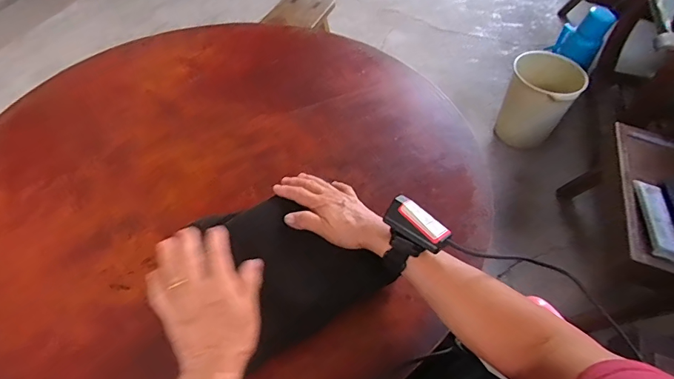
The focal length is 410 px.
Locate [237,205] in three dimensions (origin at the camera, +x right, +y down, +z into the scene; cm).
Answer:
(-14.5, 2.3, 60.1)

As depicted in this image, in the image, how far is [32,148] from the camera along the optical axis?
63.0 centimetres

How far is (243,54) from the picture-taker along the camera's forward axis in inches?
31.29

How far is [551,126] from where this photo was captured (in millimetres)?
1232

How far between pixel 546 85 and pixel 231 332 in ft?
4.080

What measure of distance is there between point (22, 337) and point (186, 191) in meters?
0.256

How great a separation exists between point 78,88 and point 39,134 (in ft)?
0.378

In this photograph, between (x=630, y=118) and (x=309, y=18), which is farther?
(x=630, y=118)

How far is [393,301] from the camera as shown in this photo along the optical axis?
0.510 meters

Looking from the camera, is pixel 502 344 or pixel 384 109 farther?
pixel 384 109

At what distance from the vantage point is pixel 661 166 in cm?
100.8

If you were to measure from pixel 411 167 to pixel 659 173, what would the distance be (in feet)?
2.561

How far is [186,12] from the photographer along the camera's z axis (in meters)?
1.804

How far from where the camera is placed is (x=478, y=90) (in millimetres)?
1513

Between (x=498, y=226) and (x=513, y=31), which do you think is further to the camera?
(x=513, y=31)

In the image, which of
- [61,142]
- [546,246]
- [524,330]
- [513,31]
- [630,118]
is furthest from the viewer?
[513,31]

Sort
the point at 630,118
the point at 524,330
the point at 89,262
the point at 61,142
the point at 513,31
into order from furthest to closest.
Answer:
the point at 513,31
the point at 630,118
the point at 61,142
the point at 89,262
the point at 524,330

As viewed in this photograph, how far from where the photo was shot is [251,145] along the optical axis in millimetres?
672

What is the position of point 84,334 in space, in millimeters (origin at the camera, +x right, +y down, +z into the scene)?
(-290, 167, 474)

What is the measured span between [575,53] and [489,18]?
561mm

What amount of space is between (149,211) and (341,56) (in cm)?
46.6

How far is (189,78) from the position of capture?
2.505 feet

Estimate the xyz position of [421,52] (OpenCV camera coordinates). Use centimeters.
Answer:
(33.8, -54.7, 164.0)
